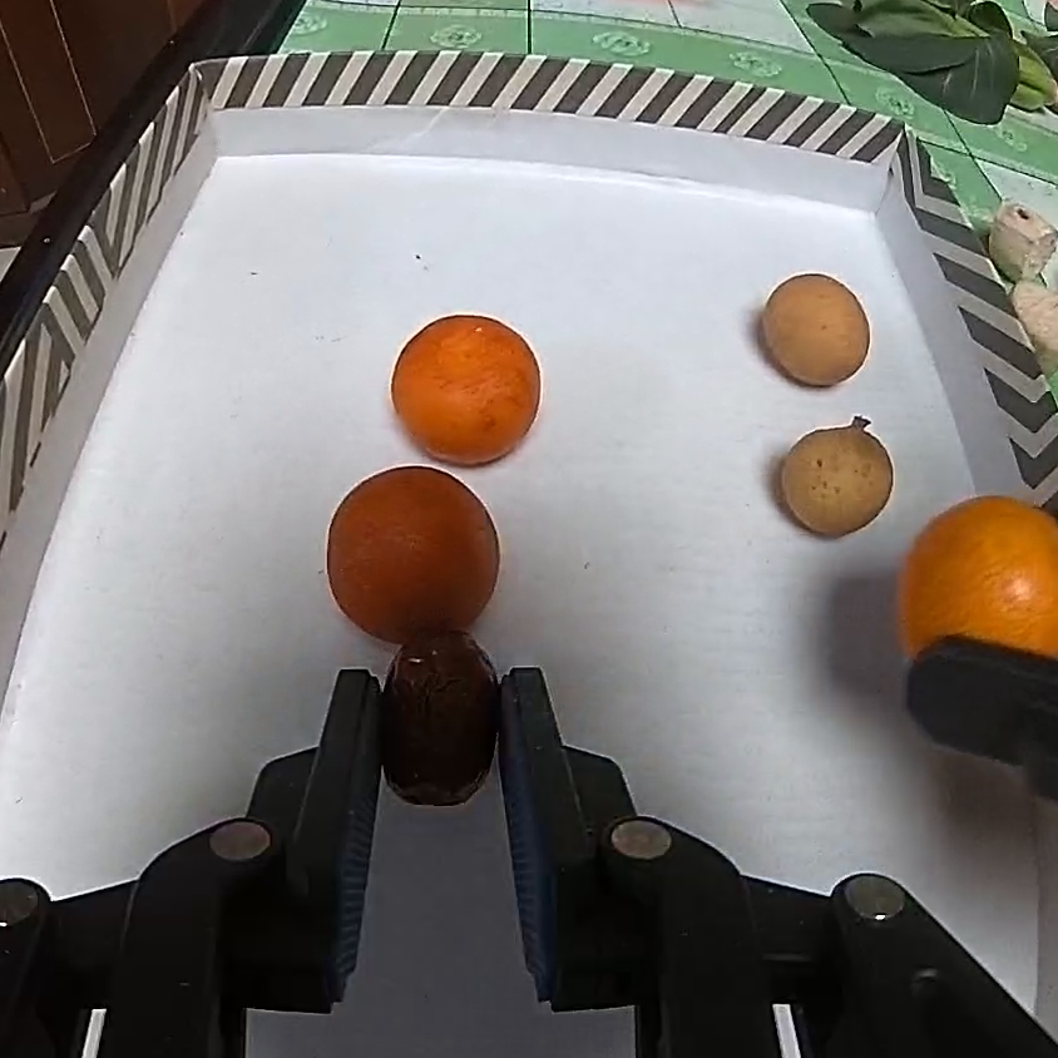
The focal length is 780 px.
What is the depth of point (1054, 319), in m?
0.173
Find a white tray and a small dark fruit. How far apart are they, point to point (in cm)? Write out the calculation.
White tray: at (350, 199), depth ≈ 21.3 cm
Small dark fruit: at (438, 716), depth ≈ 11.5 cm
Offset in the image plane ≈ 12.2 cm
Depth offset = 21.3 − 11.5 = 9.8 cm
Total distance = √(offset in the image plane² + depth offset²) = √(12.2² + 9.8²) = 15.6 cm
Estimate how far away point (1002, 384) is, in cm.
15.0
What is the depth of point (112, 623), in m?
0.146
